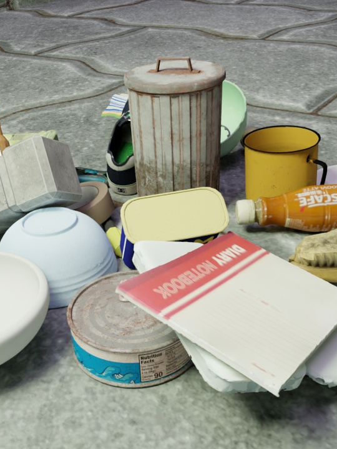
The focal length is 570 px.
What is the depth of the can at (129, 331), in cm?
56.7
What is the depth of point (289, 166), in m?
0.738
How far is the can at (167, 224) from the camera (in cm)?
66.2
